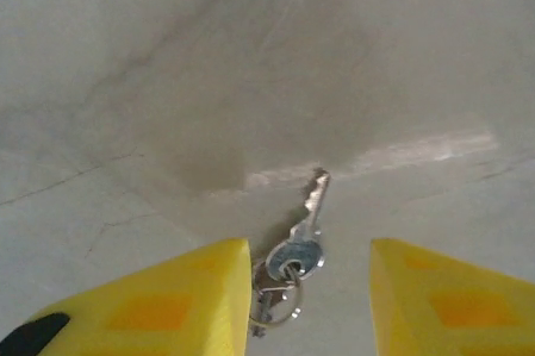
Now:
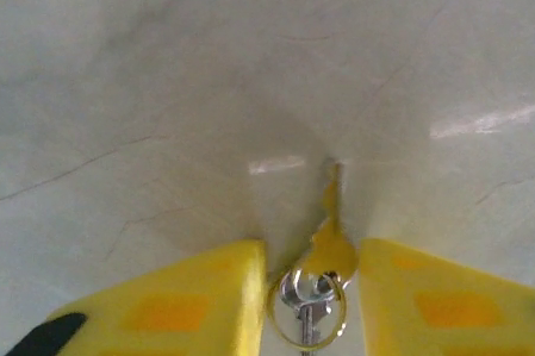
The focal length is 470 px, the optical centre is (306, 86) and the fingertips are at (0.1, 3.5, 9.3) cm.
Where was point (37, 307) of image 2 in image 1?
[22, 300]
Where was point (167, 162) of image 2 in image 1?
[144, 175]
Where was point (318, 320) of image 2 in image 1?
[274, 305]
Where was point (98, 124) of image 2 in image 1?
[88, 143]
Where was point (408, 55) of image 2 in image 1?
[336, 95]
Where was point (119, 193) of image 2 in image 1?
[103, 200]
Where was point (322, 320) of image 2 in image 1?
[277, 306]
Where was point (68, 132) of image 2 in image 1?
[63, 150]
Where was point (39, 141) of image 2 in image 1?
[39, 156]
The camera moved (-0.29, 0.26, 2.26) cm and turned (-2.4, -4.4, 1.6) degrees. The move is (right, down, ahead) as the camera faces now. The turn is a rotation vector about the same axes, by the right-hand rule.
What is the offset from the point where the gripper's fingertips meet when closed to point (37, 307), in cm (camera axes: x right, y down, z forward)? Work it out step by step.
In image 1: (22, 300)
Lens distortion: small
With the camera's turn undone = (22, 300) rotated by (2.4, 4.4, -1.6) degrees = (79, 275)
Parallax in x = 79 − 37 = 42 px
Pixels from centre = 79 − 306 = -227 px
Depth = (focal length × move right − pixels from centre × move ahead) ÷ parallax = (470 × (-0.29) − (-227) × 2.26) ÷ 42 = (-136.3 − (-513.02)) ÷ 42 = 376.72 ÷ 42 = 9.0 cm
Right of the camera = (x − centre x) × depth ÷ focal length = (37 − 306) × 9.0 ÷ 470 = -5.2 cm
Down from the camera = (y − centre y) × depth ÷ focal length = (307 − 86) × 9.0 ÷ 470 = 4.2 cm
From the fingertips = (right, down, depth) − fingertips = (-5.2, 4.2, 9.0) − (0.1, 3.5, 9.3) = (-5.3, 0.7, -0.3) cm
Is that point where the fingertips would close? no
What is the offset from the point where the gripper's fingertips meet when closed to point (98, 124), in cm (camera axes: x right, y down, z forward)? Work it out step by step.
In image 1: (88, 143)
Lens distortion: small
With the camera's turn undone = (88, 143) rotated by (2.4, 4.4, -1.6) degrees = (133, 127)
Parallax in x = 133 − 98 = 35 px
Pixels from centre = 133 − 306 = -173 px
Depth = (focal length × move right − pixels from centre × move ahead) ÷ parallax = (470 × (-0.29) − (-173) × 2.26) ÷ 35 = (-136.3 − (-390.98)) ÷ 35 = 254.68 ÷ 35 = 7.3 cm
Right of the camera = (x − centre x) × depth ÷ focal length = (98 − 306) × 7.3 ÷ 470 = -3.2 cm
Down from the camera = (y − centre y) × depth ÷ focal length = (124 − 86) × 7.3 ÷ 470 = 0.6 cm
From the fingertips = (right, down, depth) − fingertips = (-3.2, 0.6, 7.3) − (0.1, 3.5, 9.3) = (-3.3, -2.9, -2.0) cm
Is that point where the fingertips would close? no
